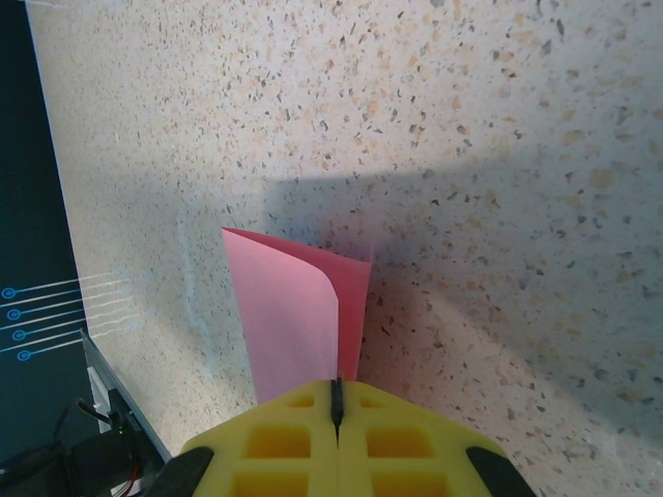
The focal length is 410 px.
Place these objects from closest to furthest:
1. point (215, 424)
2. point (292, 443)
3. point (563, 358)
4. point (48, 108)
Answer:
1. point (292, 443)
2. point (563, 358)
3. point (215, 424)
4. point (48, 108)

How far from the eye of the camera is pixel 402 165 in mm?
119

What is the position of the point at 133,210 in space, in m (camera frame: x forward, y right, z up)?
(0.336, -0.166, 0.035)

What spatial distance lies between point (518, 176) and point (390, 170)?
39mm

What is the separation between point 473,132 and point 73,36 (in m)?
0.436

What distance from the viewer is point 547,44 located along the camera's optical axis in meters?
0.084

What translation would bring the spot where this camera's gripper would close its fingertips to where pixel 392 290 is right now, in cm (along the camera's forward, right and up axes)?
(3.8, 1.8, 2.2)

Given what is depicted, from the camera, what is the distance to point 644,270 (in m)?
0.079

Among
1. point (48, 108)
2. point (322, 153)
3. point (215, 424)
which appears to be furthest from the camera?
point (48, 108)

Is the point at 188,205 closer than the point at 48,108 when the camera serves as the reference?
Yes

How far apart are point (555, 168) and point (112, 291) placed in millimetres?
477

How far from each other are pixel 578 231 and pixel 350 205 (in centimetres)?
7.1

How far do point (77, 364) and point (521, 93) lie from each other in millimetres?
837

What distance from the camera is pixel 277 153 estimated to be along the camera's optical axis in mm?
165

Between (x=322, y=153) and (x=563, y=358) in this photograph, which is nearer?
(x=563, y=358)

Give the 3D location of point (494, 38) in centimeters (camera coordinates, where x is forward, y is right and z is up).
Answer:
(9.2, 3.7, 4.9)

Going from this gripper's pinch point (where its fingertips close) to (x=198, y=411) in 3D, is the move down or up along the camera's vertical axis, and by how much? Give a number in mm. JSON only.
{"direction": "down", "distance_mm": 85}

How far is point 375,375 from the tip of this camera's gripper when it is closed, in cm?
5.4

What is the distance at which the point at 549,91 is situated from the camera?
0.086 m

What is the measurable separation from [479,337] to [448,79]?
0.068 meters

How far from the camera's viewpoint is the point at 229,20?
0.569 ft

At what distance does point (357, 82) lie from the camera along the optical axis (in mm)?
126

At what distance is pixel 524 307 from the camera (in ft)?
0.324

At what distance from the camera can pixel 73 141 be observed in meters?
0.472

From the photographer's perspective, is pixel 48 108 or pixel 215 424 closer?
pixel 215 424

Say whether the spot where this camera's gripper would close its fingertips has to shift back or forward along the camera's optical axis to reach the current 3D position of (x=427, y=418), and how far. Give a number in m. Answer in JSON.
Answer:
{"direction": "back", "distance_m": 0.022}

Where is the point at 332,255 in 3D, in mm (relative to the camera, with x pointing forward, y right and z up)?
(128, 0, -1)
